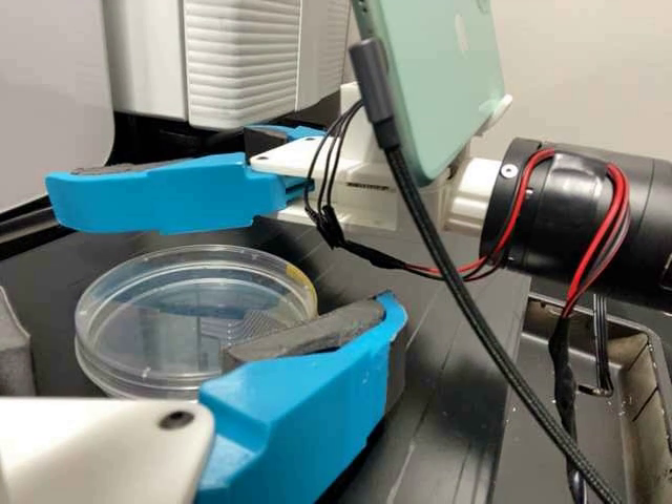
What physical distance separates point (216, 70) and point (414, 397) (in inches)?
10.72

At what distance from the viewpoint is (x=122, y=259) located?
0.25 metres

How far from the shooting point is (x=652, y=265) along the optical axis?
0.515 ft

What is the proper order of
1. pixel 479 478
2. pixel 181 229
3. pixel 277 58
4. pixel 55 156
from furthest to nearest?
pixel 277 58
pixel 55 156
pixel 181 229
pixel 479 478

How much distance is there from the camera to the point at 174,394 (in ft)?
0.50

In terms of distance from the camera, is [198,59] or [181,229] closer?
[181,229]

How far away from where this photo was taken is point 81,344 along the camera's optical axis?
160mm

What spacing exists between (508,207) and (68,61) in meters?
0.27

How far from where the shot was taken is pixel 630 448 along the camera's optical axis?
35.6cm

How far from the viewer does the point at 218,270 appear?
223mm

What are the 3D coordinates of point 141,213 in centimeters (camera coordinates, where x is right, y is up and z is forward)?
(-8.7, 1.6, 21.6)

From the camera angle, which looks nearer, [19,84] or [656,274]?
[656,274]

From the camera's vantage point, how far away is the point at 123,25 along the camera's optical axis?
336 mm

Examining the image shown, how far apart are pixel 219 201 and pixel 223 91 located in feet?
0.53

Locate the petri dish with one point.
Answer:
[195,315]

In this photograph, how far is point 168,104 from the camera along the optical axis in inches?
14.16

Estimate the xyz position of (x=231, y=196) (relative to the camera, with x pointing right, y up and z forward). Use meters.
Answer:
(-0.047, 0.024, 0.220)

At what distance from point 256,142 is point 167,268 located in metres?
0.15
